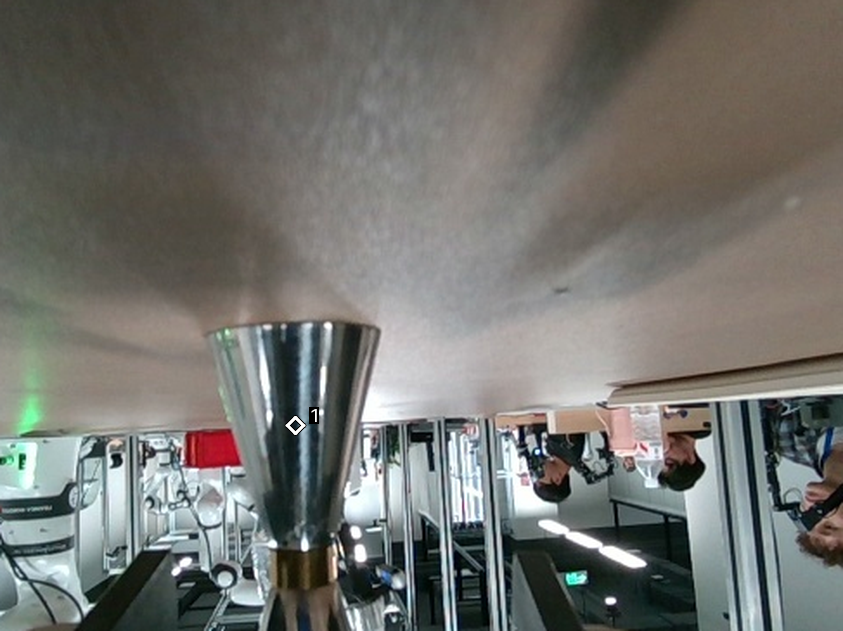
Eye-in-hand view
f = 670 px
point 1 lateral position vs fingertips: Left: 0.9 cm
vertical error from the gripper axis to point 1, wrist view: Up: 4.7 cm
